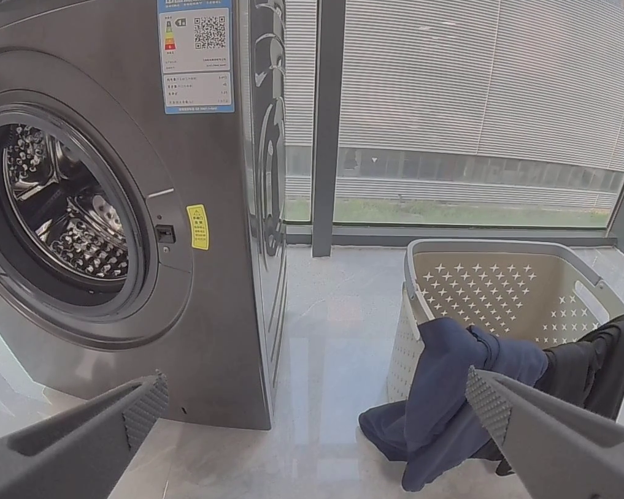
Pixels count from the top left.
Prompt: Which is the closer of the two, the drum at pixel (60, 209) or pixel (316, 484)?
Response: pixel (316, 484)

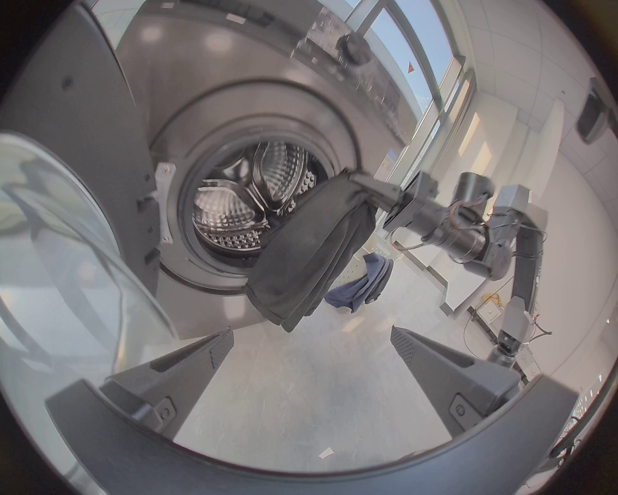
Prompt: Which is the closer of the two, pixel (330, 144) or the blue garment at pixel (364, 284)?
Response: pixel (330, 144)

